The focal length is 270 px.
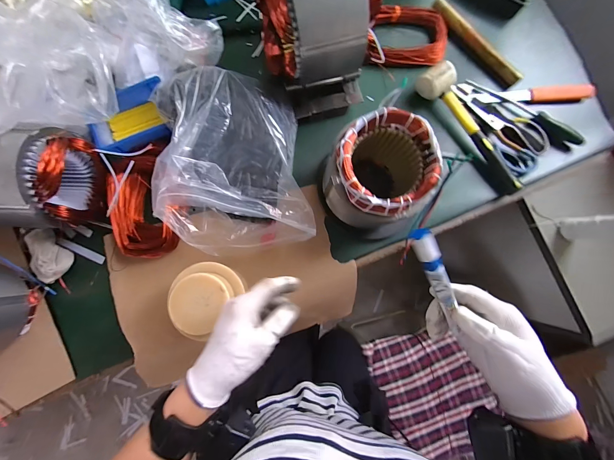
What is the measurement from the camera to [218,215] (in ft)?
1.64

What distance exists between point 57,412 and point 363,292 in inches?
60.39

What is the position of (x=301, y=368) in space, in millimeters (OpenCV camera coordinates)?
(-16, 347, 678)

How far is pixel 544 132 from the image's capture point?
57.2 centimetres

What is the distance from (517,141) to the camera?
56.7 centimetres

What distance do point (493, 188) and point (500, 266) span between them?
0.51 meters

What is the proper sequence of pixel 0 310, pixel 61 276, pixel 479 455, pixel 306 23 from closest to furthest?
pixel 479 455 < pixel 306 23 < pixel 0 310 < pixel 61 276

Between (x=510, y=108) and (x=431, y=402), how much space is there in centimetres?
77.1

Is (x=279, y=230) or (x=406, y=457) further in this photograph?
(x=279, y=230)

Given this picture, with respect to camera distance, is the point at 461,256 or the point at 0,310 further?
the point at 461,256

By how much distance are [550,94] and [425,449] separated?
36.31 inches

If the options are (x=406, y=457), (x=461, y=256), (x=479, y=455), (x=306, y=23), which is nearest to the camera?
(x=406, y=457)

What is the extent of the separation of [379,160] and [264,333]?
389 mm

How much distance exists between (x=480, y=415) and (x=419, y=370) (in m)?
0.58

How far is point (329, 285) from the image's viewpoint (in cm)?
54.6

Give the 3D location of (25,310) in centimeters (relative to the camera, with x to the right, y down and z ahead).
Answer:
(-49.8, 14.4, 47.3)

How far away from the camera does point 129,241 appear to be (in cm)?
48.8

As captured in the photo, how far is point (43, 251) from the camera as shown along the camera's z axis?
0.47 meters

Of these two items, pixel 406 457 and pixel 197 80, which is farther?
pixel 197 80

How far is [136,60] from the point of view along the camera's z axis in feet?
1.72

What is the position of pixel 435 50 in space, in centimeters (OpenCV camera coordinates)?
(25.7, -36.0, 56.3)

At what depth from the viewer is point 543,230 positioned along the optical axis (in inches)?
29.25

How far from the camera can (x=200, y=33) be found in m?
0.53
